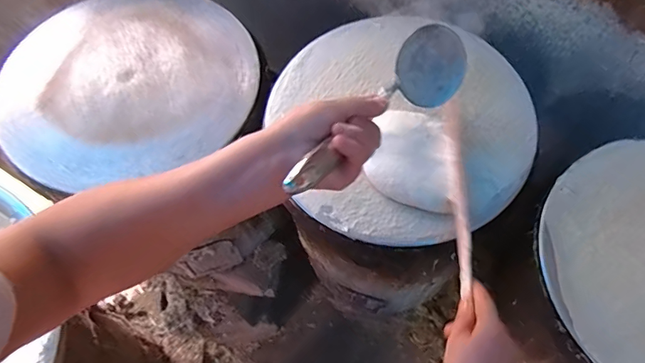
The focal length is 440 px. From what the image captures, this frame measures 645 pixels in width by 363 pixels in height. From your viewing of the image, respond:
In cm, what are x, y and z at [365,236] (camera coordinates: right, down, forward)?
(5.5, 7.0, 55.0)

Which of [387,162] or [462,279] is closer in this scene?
[462,279]

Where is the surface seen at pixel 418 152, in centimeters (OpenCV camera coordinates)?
(12.5, -3.6, 56.2)

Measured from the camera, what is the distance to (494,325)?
42.7 centimetres

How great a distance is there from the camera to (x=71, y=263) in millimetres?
330

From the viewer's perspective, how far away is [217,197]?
34.6 cm

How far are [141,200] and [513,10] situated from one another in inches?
26.07

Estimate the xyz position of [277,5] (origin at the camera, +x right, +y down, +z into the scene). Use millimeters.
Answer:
(-90, -362, 962)

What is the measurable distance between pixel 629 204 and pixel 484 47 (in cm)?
29.4

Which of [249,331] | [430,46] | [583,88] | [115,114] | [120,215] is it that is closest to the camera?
[120,215]

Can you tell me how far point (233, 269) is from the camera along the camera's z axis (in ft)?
3.216

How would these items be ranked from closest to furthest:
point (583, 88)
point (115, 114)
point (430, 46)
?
1. point (430, 46)
2. point (115, 114)
3. point (583, 88)

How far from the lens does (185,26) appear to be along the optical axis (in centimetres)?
74.3

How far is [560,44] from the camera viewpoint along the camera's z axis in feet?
2.397

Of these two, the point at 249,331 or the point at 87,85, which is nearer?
the point at 87,85

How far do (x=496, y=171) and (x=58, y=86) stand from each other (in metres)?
0.654

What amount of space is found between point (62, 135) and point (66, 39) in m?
0.196

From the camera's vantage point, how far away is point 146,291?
145.1 centimetres

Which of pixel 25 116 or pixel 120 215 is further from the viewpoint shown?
pixel 25 116

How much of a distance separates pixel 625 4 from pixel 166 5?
0.708 meters

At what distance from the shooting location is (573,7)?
67.3 centimetres

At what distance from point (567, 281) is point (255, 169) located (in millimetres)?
403

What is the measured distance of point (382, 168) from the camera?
565 mm
